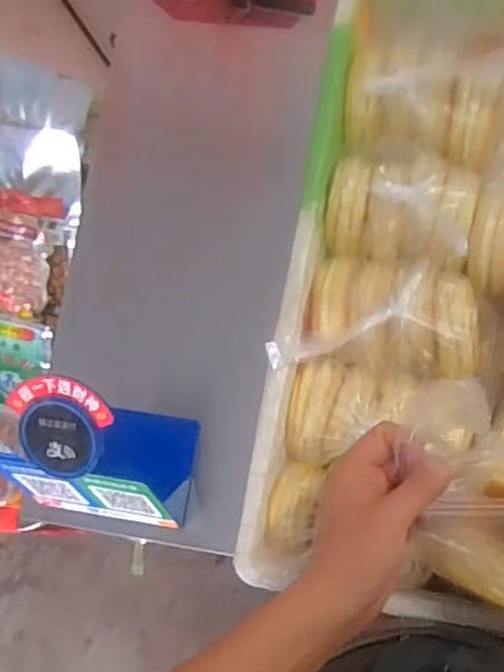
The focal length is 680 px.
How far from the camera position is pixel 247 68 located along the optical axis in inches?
44.67

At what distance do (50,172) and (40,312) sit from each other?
166 millimetres

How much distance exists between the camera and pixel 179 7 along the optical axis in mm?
1120

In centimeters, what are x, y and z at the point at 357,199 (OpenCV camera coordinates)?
(10.3, -12.4, 66.3)

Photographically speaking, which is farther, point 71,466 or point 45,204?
point 45,204

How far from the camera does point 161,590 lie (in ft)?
5.151

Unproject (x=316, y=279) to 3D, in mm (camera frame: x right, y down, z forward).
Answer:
(65, -50, 666)

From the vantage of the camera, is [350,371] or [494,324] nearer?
[350,371]

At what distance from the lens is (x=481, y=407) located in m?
0.462

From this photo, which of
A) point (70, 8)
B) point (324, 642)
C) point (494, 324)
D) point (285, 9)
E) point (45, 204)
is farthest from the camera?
point (70, 8)

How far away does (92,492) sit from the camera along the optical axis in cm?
69.9

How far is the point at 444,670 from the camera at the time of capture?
385 mm

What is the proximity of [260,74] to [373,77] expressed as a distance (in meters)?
0.485

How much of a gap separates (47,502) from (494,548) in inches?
19.33

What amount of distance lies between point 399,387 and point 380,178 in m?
0.196

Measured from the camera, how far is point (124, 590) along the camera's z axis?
61.44 inches

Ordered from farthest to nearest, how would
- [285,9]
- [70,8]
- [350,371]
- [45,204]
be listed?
1. [70,8]
2. [285,9]
3. [45,204]
4. [350,371]

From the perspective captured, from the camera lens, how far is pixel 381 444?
0.446 metres

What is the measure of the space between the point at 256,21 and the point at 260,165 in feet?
0.685

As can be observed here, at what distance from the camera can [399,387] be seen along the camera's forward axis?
619 mm

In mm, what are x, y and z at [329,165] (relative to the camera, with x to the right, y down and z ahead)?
(77, -156, 675)

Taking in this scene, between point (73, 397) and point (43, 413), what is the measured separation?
0.117 ft

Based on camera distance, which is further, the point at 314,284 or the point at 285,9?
the point at 285,9
